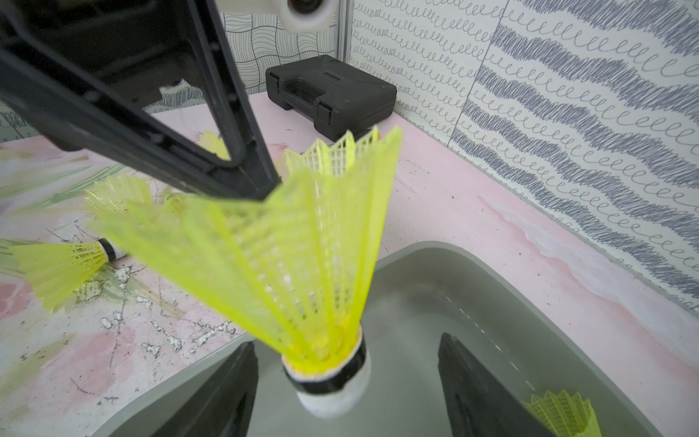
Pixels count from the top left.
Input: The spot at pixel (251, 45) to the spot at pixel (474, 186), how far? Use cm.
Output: 56.3
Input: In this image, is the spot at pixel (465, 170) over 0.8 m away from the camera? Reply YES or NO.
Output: NO
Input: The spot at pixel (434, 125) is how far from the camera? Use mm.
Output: 548
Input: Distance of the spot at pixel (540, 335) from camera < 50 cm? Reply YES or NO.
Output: YES
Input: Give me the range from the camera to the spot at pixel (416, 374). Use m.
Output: 0.232
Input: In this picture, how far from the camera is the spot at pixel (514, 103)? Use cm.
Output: 41.0
